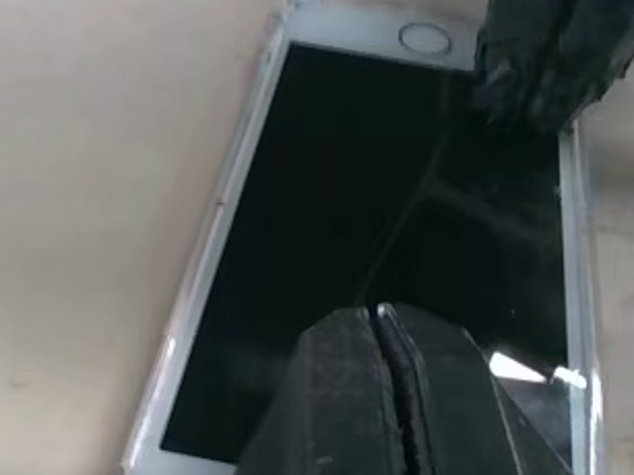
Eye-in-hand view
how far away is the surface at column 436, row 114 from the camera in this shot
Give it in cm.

Approximately 14.5 centimeters

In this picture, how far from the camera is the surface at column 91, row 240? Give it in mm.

Approximately 123 millimeters

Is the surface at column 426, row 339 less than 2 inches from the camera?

No

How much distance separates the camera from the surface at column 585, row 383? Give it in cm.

Approximately 11.1 centimeters

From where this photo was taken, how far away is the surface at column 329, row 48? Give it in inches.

Approximately 6.2 inches

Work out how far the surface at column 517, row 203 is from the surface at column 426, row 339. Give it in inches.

Approximately 2.2 inches

